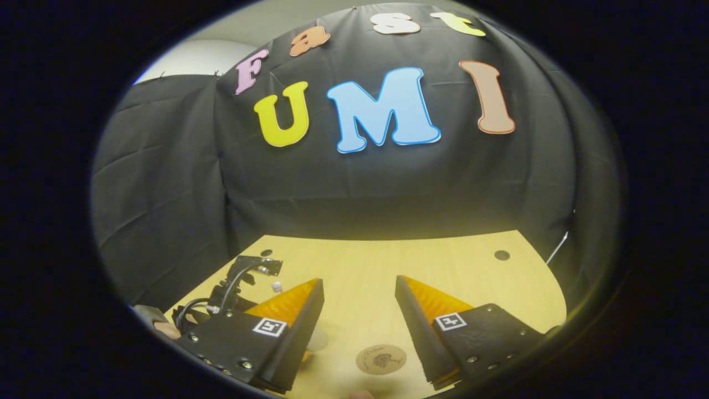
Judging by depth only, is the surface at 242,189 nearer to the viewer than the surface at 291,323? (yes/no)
No

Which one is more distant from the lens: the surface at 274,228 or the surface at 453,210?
The surface at 274,228 is the farther one.

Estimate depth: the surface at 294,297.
Its depth is about 0.109 metres.

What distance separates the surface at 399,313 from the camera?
Approximately 0.307 metres.

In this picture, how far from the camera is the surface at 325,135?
That's 0.626 metres.

